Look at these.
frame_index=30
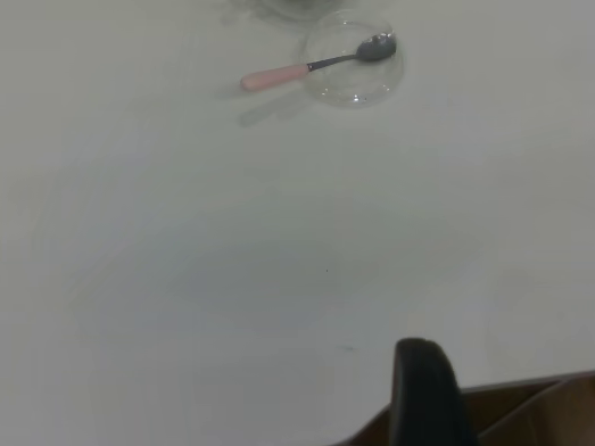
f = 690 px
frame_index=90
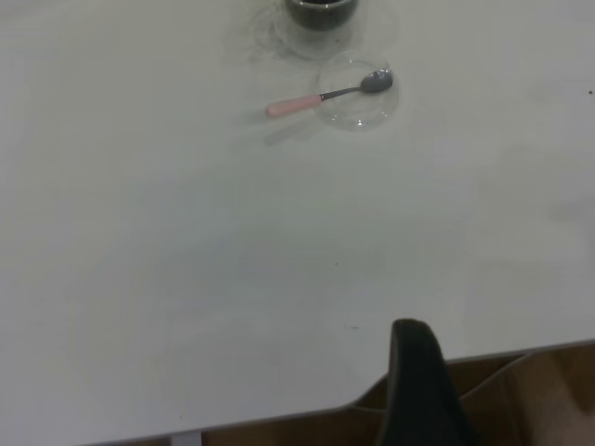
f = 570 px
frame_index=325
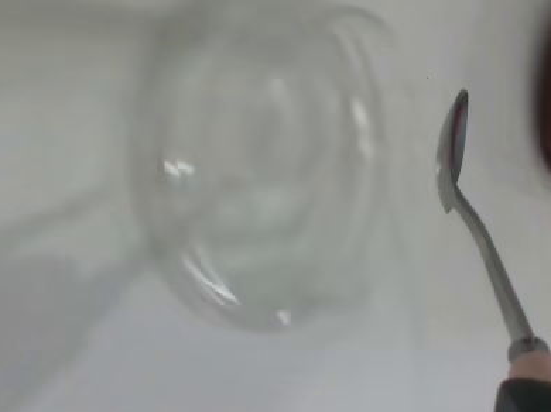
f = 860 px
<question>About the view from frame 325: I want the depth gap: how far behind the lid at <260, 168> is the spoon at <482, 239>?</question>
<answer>by 102 mm</answer>
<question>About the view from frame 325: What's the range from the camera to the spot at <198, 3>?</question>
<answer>I'd say 206 mm.</answer>
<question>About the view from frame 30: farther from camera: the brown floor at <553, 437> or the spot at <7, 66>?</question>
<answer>The brown floor at <553, 437> is the farther one.</answer>
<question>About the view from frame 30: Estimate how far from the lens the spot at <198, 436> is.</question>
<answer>Close to 446 mm.</answer>
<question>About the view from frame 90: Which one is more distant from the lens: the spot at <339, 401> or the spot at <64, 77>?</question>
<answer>The spot at <64, 77> is the farther one.</answer>
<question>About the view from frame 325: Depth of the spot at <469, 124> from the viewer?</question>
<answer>That's 315 mm.</answer>
